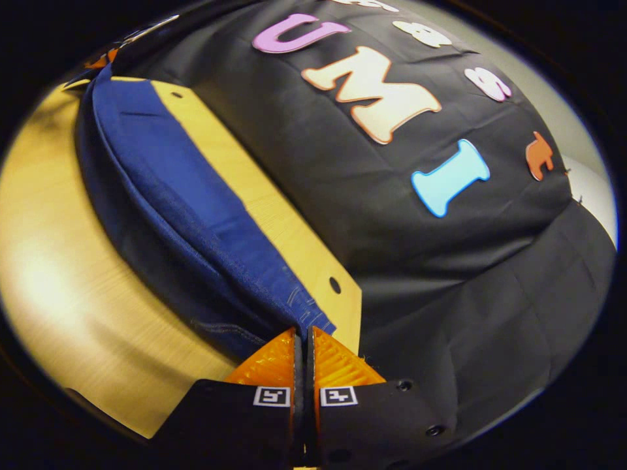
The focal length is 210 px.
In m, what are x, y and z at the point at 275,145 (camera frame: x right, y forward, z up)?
(-0.110, 0.554, 0.301)

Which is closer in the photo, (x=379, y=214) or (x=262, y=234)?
(x=262, y=234)

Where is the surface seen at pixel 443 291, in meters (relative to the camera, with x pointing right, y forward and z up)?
(0.489, 0.646, -0.235)

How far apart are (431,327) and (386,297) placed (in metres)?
0.240

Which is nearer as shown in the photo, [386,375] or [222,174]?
[222,174]

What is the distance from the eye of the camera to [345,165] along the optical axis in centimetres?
53.4

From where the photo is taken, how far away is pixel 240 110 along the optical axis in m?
0.515

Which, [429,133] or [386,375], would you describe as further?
[386,375]

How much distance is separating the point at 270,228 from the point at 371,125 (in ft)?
1.301

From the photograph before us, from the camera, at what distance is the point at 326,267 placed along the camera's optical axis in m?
0.582

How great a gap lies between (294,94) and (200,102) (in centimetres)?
39.0

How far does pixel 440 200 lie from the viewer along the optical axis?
515 mm

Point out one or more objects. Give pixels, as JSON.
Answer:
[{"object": "jeans", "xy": [175, 196]}, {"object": "table", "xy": [50, 287]}]

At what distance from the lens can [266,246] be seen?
1.297ft

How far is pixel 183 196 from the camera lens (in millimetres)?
291

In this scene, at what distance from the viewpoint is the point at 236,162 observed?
0.520 metres

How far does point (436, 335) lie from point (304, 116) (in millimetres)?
926

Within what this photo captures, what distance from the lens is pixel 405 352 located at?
24.39 inches
